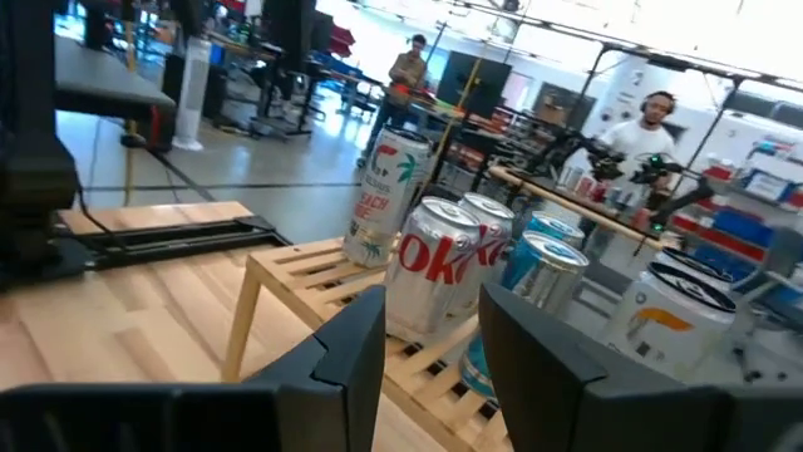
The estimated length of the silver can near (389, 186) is 15.6 centimeters.
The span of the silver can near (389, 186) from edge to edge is 5.2 centimeters.
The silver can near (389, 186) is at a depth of 43.3 centimeters.
